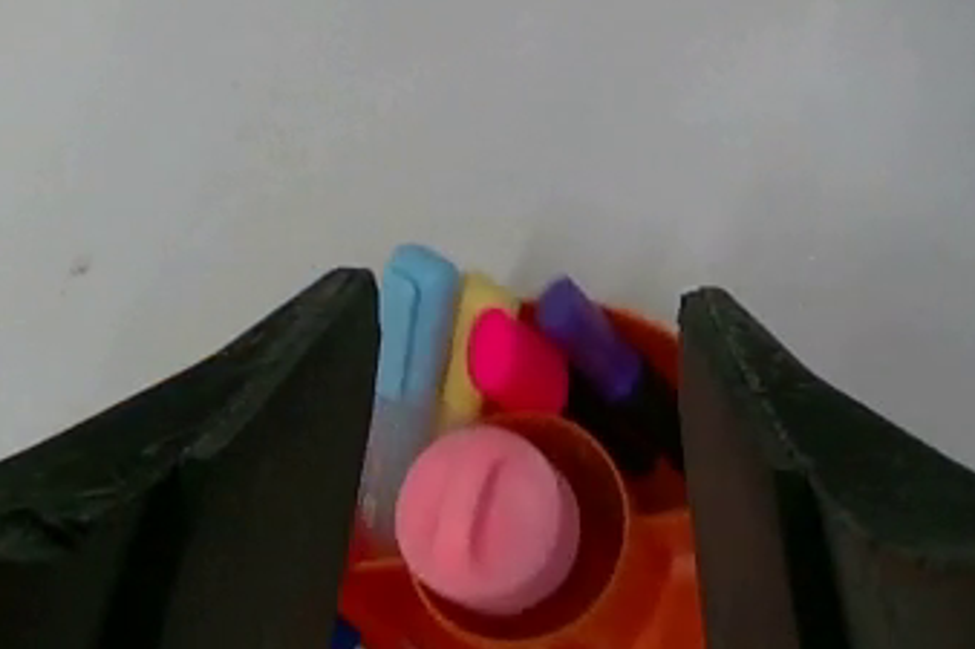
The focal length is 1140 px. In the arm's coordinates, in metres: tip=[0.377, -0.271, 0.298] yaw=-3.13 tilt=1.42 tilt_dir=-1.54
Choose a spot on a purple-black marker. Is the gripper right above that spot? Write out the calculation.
Purple-black marker: pixel (572, 321)
Where the gripper would land: (657, 611)
Gap right in the image ≈ -0.018 m
Gap up in the image ≈ 0.072 m
Image right, in the arm's axes = (cos(yaw), sin(yaw)) = (cos(-3.13), sin(-3.13)) = (-1.000, -0.012)
Image up, in the arm's axes = (-sin(yaw), cos(yaw)) = (0.012, -1.000)
Move = gap right · image right + gap up · image up = -0.018 · (-1.000, -0.012) + 0.072 · (0.012, -1.000) = (0.019, -0.072) m
Target = tip + move = (0.377, -0.271) + (0.019, -0.072) = (0.396, -0.343) m
Length of the move = √(0.019² + (-0.072)²) = 0.074 m
Lined up (within 0.02 m)? 0.074 ≥ 0.02, so no
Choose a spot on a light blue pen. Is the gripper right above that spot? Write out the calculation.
Light blue pen: pixel (416, 292)
Where the gripper would land: (657, 611)
Gap right in the image ≈ -0.058 m
Gap up in the image ≈ 0.073 m
Image right, in the arm's axes = (cos(yaw), sin(yaw)) = (cos(-3.13), sin(-3.13)) = (-1.000, -0.012)
Image up, in the arm's axes = (-sin(yaw), cos(yaw)) = (0.012, -1.000)
Move = gap right · image right + gap up · image up = -0.058 · (-1.000, -0.012) + 0.073 · (0.012, -1.000) = (0.059, -0.072) m
Target = tip + move = (0.377, -0.271) + (0.059, -0.072) = (0.436, -0.343) m
Length of the move = √(0.059² + (-0.072)²) = 0.093 m
Lined up (within 0.02 m)? 0.093 ≥ 0.02, so no
